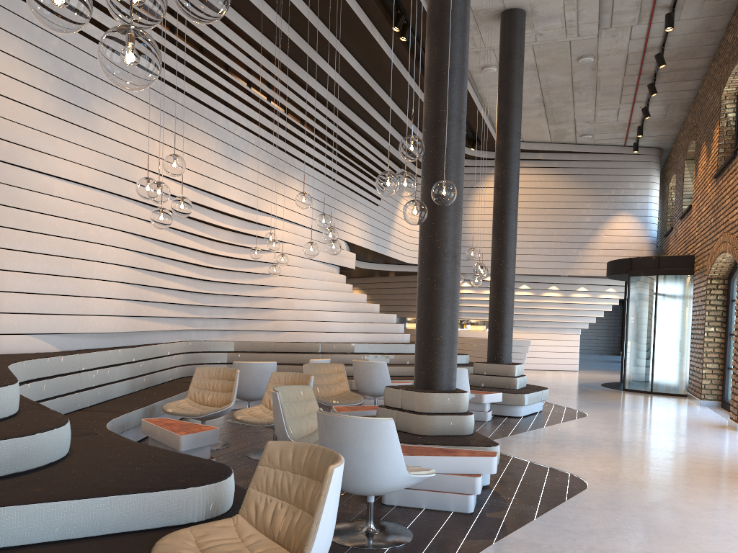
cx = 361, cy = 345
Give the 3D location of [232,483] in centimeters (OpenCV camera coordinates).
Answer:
(-61, 65, 300)

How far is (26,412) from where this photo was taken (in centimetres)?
348

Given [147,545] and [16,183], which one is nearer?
[147,545]

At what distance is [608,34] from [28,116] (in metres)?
9.11

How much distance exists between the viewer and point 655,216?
55.7 ft

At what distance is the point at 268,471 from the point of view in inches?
107

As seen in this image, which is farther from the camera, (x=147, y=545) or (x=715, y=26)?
(x=715, y=26)

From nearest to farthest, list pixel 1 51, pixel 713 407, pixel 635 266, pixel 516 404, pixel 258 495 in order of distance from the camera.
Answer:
pixel 258 495, pixel 1 51, pixel 516 404, pixel 713 407, pixel 635 266

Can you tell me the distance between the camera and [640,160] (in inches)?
664

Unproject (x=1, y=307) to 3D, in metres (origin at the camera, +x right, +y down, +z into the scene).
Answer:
(-3.02, -0.31, 5.32)

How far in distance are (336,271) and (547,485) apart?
25.5ft

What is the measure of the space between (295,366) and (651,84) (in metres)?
8.70

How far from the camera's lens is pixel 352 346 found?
1079 cm

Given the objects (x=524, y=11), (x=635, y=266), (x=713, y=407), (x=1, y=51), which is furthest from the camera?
(x=635, y=266)

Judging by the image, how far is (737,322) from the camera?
339 inches

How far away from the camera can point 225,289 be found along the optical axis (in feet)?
31.4

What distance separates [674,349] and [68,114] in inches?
445

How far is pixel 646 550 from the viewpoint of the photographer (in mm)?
3708

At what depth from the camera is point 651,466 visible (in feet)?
19.6

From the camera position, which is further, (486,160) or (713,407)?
(486,160)

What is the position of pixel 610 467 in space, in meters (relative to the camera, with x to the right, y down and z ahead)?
(2.30, 1.14, 5.89)

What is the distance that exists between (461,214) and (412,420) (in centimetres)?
184

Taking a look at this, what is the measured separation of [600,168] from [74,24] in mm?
17320
